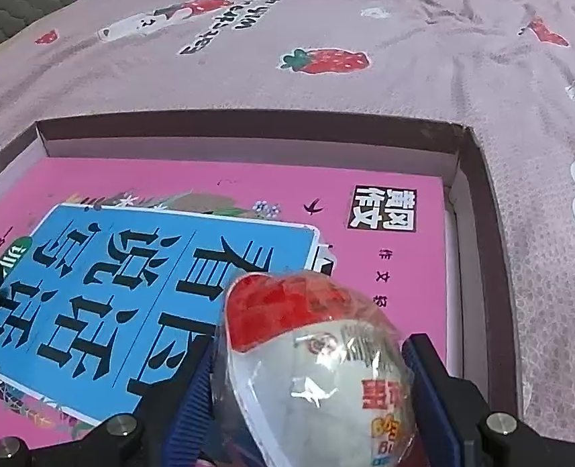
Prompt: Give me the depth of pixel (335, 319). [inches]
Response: Estimated at 3.6in.

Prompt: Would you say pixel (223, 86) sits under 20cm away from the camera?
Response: no

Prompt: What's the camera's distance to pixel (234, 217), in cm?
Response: The depth is 19.9cm.

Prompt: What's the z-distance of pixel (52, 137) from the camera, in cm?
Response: Estimated at 26.8cm.

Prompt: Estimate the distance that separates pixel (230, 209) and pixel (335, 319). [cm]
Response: 12.4cm or so.

